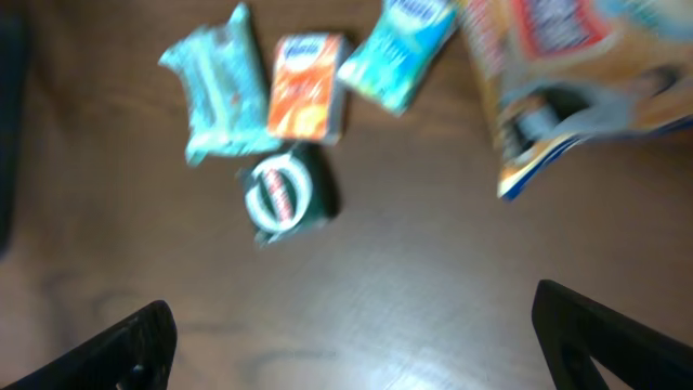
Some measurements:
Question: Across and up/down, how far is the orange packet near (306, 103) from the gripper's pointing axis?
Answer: 2.7 centimeters left, then 2.6 centimeters up

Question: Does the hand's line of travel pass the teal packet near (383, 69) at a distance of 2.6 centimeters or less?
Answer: No

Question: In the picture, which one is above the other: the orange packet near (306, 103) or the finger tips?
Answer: The orange packet near (306, 103)

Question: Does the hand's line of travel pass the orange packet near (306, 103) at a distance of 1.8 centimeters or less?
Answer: No

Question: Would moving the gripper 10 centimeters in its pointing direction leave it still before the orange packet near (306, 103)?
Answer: Yes

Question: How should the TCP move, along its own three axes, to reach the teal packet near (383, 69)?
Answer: 2.5 centimeters right, then 5.0 centimeters up, then 16.7 centimeters forward

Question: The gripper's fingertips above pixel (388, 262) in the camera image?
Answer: No

